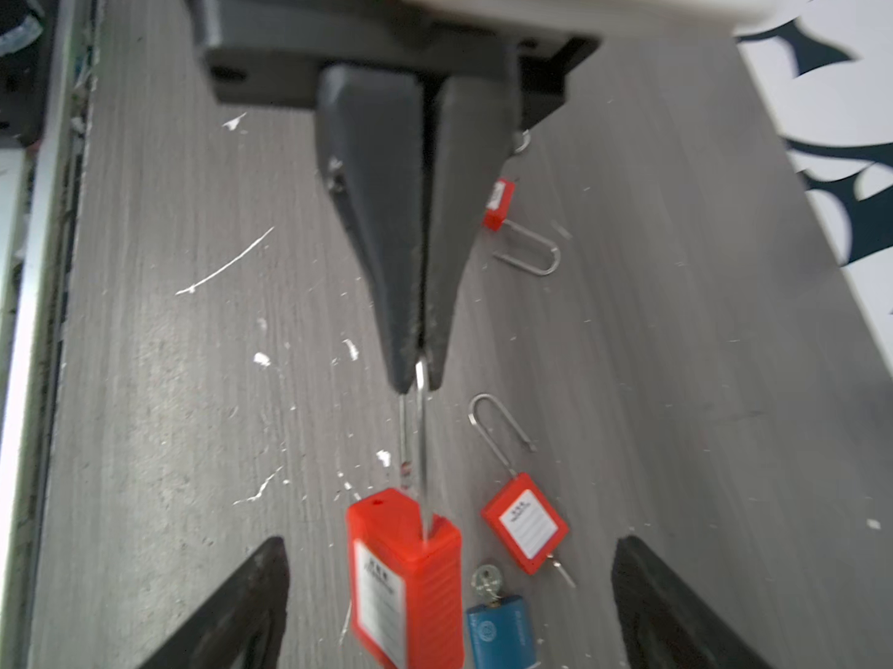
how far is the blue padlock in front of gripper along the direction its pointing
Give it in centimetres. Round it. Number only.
9
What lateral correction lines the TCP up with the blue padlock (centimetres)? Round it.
right: 3
